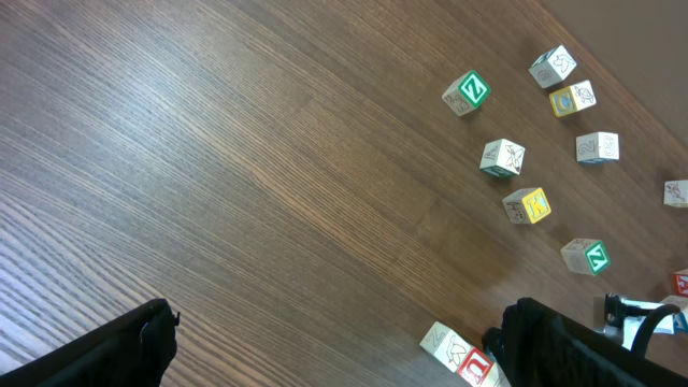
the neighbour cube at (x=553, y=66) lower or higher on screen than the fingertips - higher
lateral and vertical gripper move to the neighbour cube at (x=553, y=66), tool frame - 23.3 cm to the right, 3.1 cm up
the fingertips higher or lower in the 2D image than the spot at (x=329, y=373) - higher
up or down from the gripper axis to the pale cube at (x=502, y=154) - down
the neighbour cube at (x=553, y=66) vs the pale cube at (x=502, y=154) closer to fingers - the pale cube
